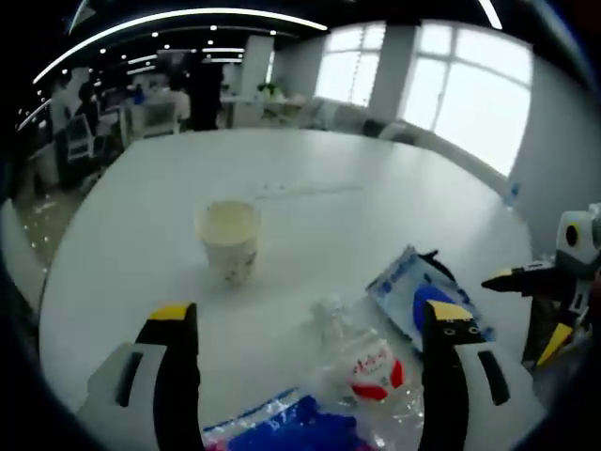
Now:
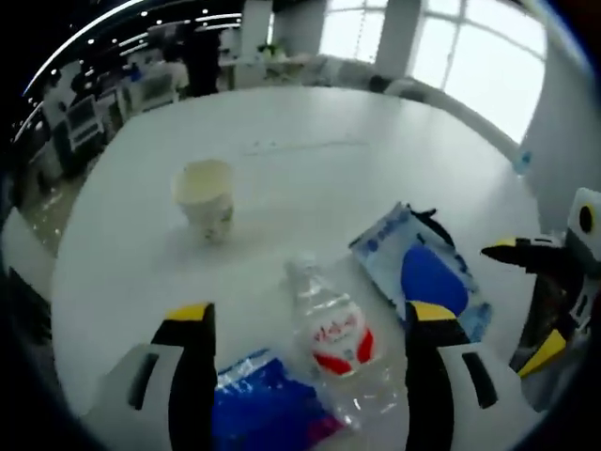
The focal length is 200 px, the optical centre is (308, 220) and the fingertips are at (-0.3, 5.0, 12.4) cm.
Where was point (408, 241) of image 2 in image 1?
[417, 281]
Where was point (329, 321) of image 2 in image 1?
[365, 355]
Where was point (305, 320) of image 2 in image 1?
[339, 356]
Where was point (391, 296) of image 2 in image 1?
[406, 331]
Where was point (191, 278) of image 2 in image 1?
[211, 318]
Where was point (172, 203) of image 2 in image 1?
[192, 240]
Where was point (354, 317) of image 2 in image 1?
[384, 350]
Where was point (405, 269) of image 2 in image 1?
[416, 306]
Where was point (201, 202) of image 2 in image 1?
[227, 244]
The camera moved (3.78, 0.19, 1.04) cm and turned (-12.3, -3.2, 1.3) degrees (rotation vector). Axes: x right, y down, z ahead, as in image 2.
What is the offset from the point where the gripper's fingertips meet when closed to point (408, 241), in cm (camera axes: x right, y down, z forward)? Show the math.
Match in image 1: (417, 281)
Lens distortion: too large to triangulate
Depth by eye ≈ 22.7 cm
Right of the camera ≈ 12.6 cm
Down from the camera ≈ 2.6 cm
From the fingertips = (right, down, depth) - fingertips = (12.6, 2.6, 22.7) - (-0.3, 5.0, 12.4) = (12.9, -2.4, 10.3) cm
Would the fingertips close on that exact spot? no
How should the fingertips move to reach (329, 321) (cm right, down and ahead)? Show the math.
Match in image 1: (365, 355)
Lens distortion: too large to triangulate
Depth by eye ≈ 13.1 cm
Right of the camera ≈ 1.5 cm
Down from the camera ≈ 7.4 cm
From the fingertips = (right, down, depth) - fingertips = (1.5, 7.4, 13.1) - (-0.3, 5.0, 12.4) = (1.8, 2.4, 0.7) cm
Would the fingertips close on that exact spot? no
